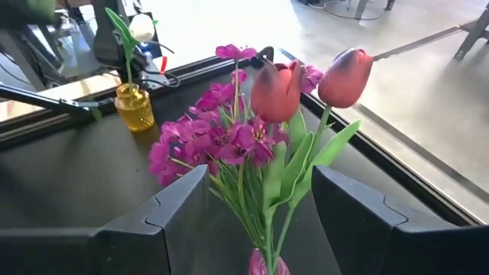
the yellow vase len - 11 cm.
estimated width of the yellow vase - 7 cm.
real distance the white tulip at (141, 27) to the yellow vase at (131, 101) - 21 cm.
